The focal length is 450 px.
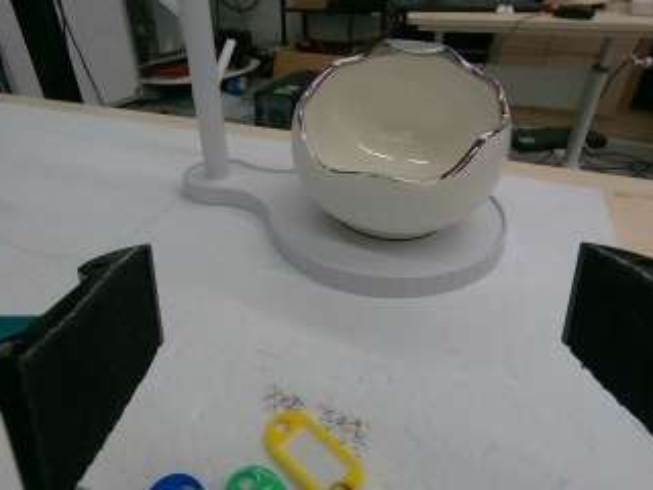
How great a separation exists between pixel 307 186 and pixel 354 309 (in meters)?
0.081

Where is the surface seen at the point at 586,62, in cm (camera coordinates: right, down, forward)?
(116.2, -81.7, 200.3)

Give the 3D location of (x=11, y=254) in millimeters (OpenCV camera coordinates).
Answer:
(-216, 6, 296)

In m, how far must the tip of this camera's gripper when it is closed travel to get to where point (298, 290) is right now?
0.158

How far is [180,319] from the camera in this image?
0.246 metres

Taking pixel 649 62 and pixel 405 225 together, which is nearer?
pixel 405 225

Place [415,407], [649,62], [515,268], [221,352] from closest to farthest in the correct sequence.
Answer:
[415,407] < [221,352] < [515,268] < [649,62]

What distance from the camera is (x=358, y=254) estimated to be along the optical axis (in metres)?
0.276

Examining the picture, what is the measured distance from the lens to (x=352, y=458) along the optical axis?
17.8 cm

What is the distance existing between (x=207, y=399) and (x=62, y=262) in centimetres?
15.9

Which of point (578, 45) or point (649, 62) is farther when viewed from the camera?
point (578, 45)

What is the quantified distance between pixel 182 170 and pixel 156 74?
106.46 inches

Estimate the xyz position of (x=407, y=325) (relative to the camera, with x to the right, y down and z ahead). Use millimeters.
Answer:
(44, 44, 244)

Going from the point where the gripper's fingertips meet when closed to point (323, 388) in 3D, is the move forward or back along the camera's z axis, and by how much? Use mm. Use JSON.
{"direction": "forward", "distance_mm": 96}

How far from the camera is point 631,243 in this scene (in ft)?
1.045

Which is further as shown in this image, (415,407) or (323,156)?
(323,156)

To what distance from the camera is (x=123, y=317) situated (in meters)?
0.078

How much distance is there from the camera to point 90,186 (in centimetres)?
37.9

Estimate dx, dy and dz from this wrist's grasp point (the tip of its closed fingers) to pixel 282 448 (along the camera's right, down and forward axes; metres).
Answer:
(-0.024, 0.077, 0.070)

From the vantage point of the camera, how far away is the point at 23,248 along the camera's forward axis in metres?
0.302

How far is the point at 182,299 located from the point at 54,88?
139.2 centimetres

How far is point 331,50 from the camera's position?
2.722 m

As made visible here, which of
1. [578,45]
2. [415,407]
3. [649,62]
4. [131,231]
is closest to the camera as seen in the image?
[415,407]

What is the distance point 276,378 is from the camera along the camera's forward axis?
0.701ft

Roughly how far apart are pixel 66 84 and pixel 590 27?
1495 mm

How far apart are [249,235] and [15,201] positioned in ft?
0.689

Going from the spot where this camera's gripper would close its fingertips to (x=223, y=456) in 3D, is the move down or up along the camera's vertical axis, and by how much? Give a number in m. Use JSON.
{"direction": "down", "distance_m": 0.080}
